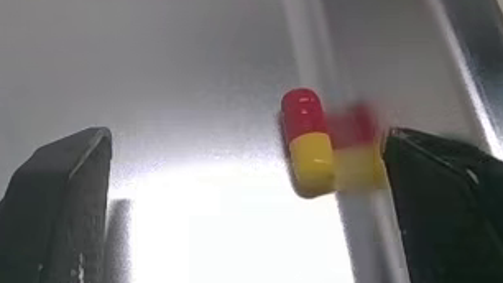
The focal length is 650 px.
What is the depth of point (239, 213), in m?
0.12
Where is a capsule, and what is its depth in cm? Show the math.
Pixel: (308, 137)
Edge pixels: (296, 88), (320, 194)
Apparent size = sqrt((320 - 296)^2 + (194 - 88)^2) = 109 px
Real size: about 2.0 cm
Distance from the camera = focal length * real size / apparent size = 650 * 2.0 / 109 = 11.9 cm
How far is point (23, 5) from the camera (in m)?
0.14
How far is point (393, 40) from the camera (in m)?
0.12
